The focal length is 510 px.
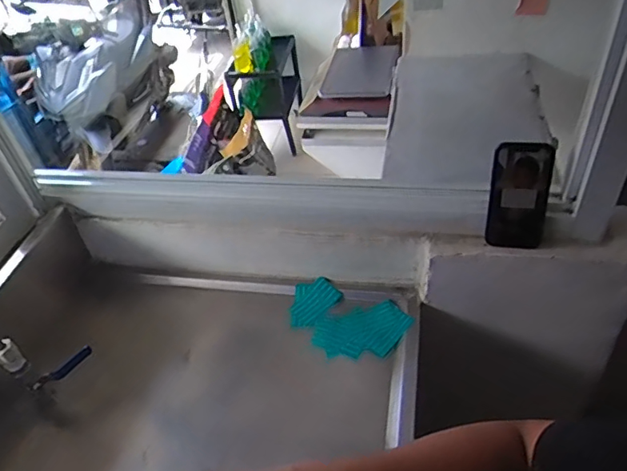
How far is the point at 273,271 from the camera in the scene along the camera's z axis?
2.823 feet

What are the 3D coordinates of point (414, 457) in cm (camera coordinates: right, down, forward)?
(6.9, 15.1, 34.7)

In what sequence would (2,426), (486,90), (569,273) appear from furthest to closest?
(486,90) → (2,426) → (569,273)

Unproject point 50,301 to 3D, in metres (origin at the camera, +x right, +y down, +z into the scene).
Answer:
(-0.514, 0.129, 0.999)

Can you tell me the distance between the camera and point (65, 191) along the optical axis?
847 millimetres

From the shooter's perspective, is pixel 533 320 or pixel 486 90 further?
pixel 486 90

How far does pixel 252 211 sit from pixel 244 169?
1278 mm

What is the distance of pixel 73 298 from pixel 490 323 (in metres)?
0.77

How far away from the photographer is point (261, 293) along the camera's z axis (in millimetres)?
865

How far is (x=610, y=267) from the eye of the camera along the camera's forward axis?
0.69 metres

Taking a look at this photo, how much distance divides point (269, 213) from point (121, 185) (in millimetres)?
259

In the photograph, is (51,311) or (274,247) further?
(51,311)

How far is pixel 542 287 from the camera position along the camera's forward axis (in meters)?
0.72

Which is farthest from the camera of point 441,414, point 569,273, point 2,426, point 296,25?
point 296,25

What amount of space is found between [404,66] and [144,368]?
92.0 centimetres

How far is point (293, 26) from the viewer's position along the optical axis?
2.28m

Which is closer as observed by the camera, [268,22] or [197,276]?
[197,276]

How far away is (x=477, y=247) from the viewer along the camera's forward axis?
726mm

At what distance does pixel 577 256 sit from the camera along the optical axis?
27.53 inches

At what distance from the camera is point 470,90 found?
3.672 feet

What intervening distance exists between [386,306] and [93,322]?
591 mm

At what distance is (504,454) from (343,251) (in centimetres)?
45.3

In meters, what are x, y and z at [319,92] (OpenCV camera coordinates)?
(0.018, -0.436, 1.560)
